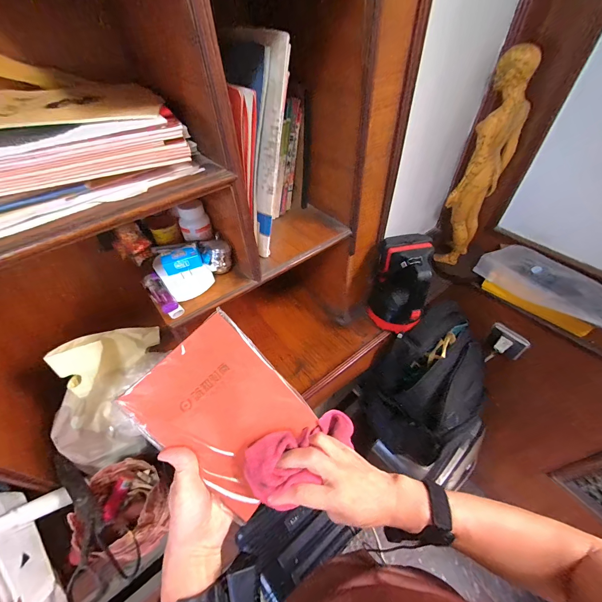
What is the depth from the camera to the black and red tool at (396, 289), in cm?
65.7
